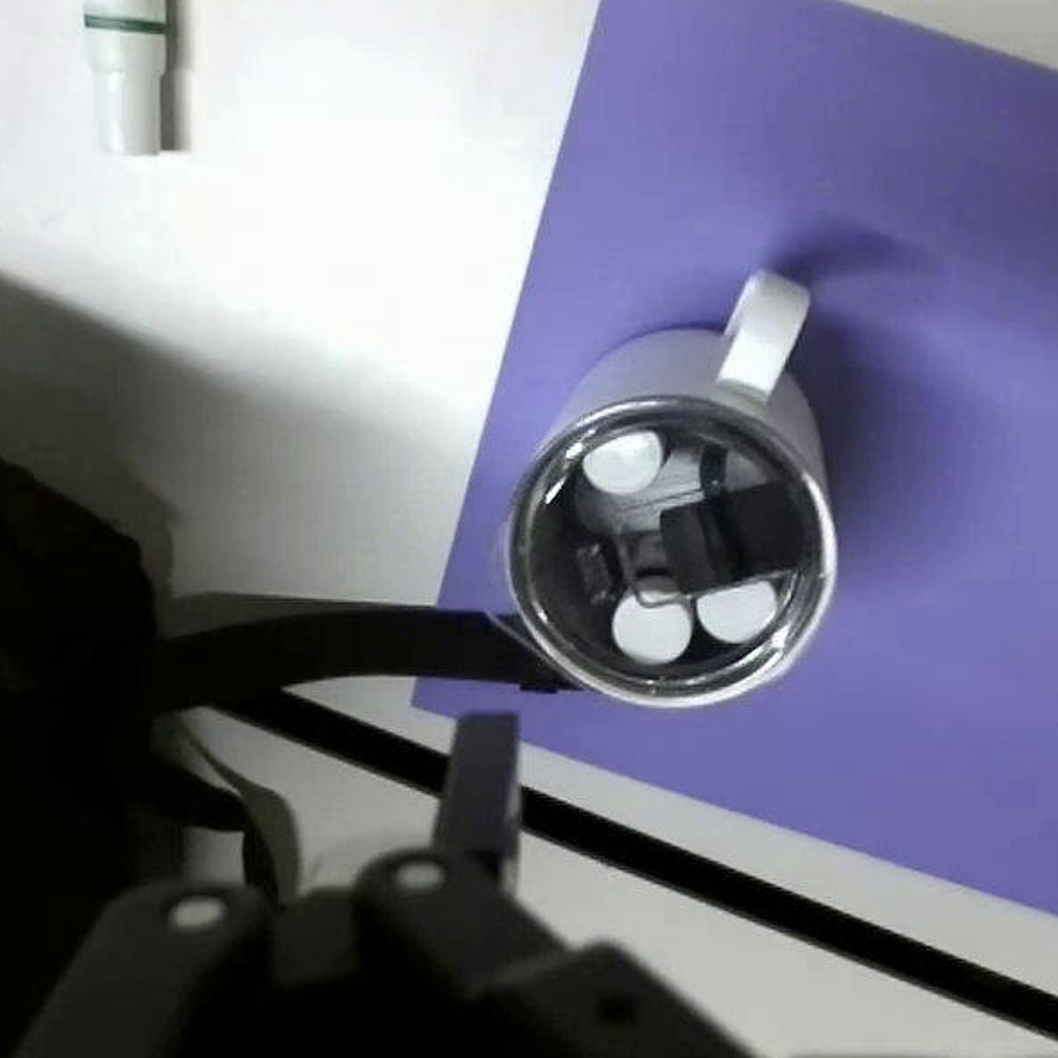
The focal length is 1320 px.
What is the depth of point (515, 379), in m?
0.427
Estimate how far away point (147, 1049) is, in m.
0.094
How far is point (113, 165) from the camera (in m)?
0.415
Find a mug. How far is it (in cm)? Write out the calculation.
Pixel: (671, 517)
Endpoints: (511, 513), (825, 479)
Apparent size = sqrt((825 - 511)^2 + (513 - 479)^2) = 316 px
Real size ≈ 8.1 cm
Depth = focal length * real size / apparent size = 1320 * 8.1 / 316 = 33.8 cm
